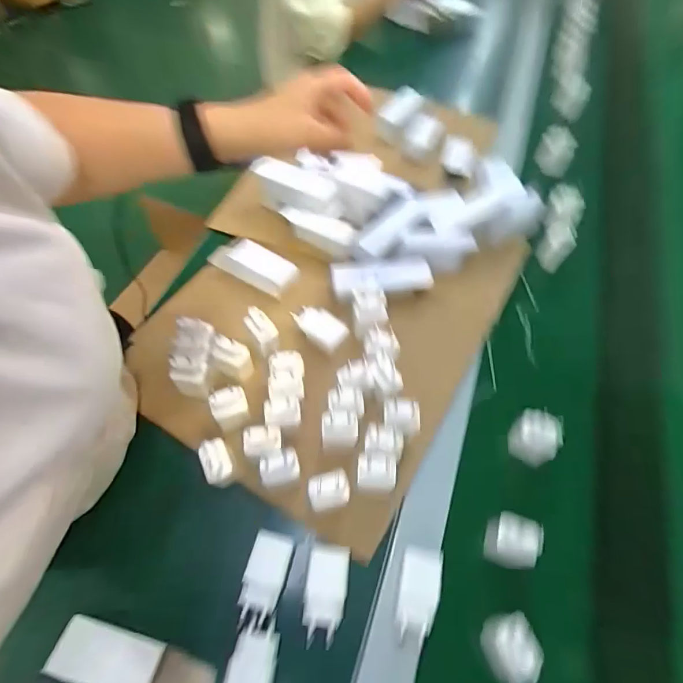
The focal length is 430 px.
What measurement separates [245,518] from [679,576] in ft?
2.05

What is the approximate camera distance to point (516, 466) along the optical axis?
0.76 meters

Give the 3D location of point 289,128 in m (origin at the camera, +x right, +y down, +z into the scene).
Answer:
(-0.044, -0.180, 0.360)

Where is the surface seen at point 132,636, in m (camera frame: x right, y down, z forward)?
(-0.184, 0.261, 0.376)

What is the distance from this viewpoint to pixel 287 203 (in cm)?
63.9

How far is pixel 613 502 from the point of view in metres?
0.69

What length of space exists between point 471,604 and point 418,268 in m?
0.54

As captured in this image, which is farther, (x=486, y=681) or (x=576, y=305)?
(x=576, y=305)

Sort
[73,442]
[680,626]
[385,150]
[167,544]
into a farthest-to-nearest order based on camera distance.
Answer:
[385,150], [680,626], [167,544], [73,442]

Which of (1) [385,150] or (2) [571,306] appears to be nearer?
(2) [571,306]

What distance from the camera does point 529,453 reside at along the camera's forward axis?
494 mm

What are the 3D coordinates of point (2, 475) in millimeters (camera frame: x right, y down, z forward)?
(-164, 65, 205)

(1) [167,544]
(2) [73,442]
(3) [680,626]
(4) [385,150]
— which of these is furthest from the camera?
(4) [385,150]

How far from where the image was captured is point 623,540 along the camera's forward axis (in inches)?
26.20

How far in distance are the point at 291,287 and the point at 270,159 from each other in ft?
0.68

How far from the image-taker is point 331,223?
2.029 ft

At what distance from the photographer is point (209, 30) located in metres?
2.34

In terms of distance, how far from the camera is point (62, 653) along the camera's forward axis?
36.4 centimetres

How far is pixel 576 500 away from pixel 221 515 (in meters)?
0.59

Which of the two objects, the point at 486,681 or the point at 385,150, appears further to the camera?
the point at 385,150

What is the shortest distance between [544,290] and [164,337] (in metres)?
0.60

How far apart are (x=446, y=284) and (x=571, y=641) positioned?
54.5 cm

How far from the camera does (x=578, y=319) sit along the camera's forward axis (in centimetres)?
70.3
